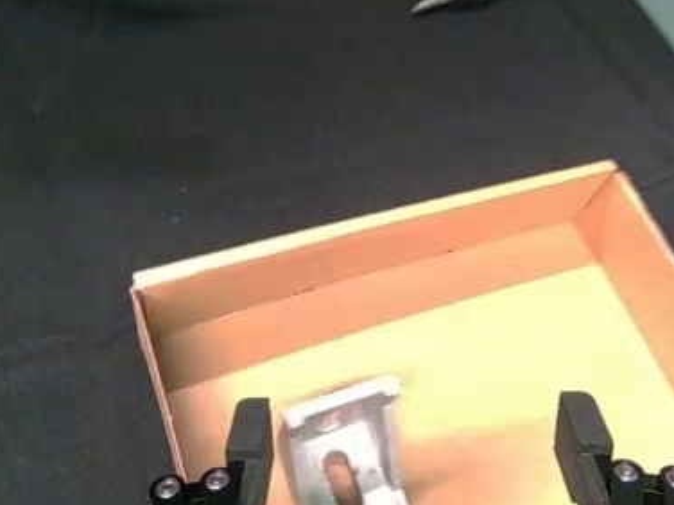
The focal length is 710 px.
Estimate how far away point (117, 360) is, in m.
0.246
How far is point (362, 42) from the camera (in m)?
0.363
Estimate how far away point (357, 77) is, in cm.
34.9
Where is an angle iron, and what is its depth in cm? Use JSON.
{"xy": [345, 479], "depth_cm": 22.6}
